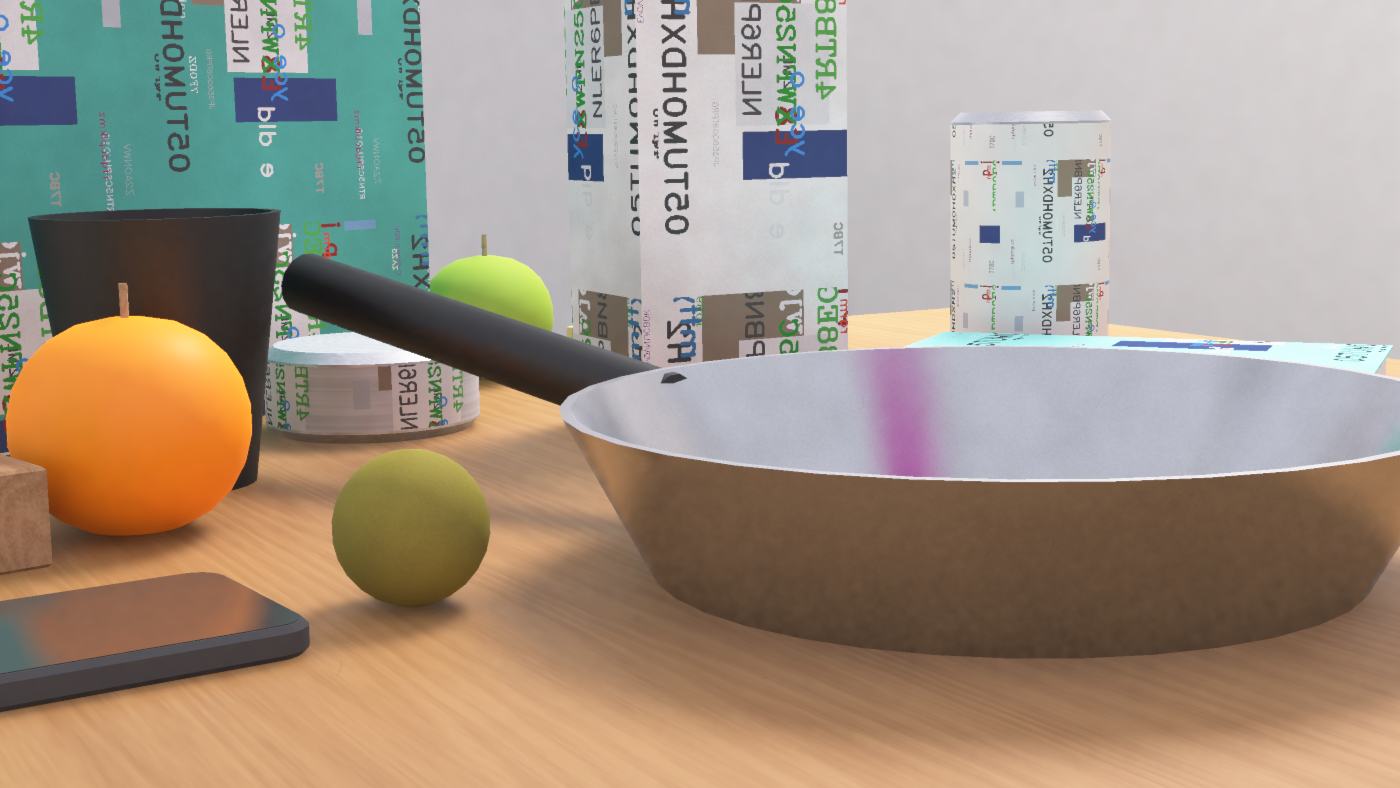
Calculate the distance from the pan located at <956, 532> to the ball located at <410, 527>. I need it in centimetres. About 13.7 centimetres
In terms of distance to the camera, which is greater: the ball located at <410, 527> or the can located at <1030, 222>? The can
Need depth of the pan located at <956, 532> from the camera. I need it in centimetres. About 41.0 centimetres
